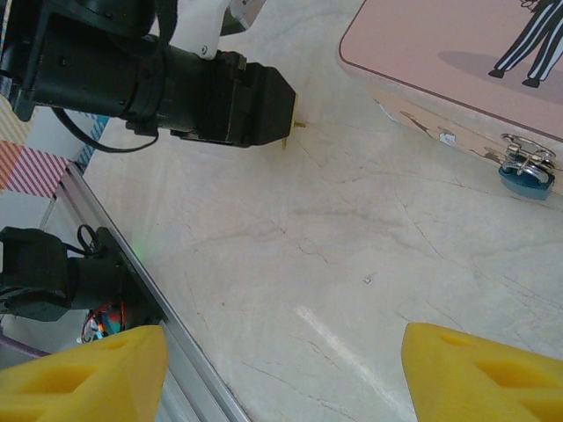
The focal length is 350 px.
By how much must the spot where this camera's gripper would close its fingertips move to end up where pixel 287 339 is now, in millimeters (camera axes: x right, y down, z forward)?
(7, 74, 201)

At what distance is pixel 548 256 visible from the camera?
0.656 feet

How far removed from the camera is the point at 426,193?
24.8cm

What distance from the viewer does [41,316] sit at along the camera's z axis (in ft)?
1.22

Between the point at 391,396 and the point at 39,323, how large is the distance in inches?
23.76

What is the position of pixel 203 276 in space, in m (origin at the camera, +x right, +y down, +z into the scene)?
(-0.079, 0.069, 0.369)

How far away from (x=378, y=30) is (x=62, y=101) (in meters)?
0.18

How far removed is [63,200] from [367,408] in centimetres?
61.3

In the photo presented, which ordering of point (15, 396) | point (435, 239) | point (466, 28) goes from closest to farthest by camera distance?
point (15, 396), point (466, 28), point (435, 239)

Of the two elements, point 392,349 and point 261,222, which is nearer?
point 392,349

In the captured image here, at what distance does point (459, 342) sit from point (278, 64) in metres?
0.34

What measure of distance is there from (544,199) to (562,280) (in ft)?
0.15

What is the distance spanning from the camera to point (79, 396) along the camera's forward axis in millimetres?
60

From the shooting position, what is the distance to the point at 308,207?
0.31 m

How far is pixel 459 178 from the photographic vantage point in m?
0.24

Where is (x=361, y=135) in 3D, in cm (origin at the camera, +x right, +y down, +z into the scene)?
(7.1, -6.4, 28.8)

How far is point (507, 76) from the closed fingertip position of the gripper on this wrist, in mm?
152

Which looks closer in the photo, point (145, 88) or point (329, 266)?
point (145, 88)

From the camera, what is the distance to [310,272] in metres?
0.29

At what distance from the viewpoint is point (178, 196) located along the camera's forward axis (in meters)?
0.42

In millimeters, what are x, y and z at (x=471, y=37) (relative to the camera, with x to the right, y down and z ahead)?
(94, -85, 166)

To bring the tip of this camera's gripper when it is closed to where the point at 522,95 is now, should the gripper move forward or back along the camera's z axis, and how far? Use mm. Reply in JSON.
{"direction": "forward", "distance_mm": 56}

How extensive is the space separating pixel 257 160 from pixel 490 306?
237 mm

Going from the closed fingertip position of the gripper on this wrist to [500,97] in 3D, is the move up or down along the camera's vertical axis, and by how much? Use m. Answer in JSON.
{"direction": "up", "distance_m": 0.087}

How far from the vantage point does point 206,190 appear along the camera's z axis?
39.4 centimetres

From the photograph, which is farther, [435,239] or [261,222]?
[261,222]

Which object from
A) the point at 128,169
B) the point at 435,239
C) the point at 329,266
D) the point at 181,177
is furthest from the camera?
the point at 128,169
